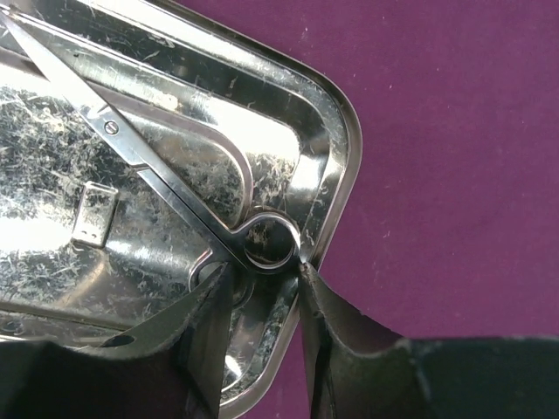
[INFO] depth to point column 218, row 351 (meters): 0.10
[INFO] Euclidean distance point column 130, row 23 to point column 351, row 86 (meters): 0.09
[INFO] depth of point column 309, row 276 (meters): 0.12
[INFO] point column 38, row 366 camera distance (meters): 0.03
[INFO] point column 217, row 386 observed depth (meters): 0.10
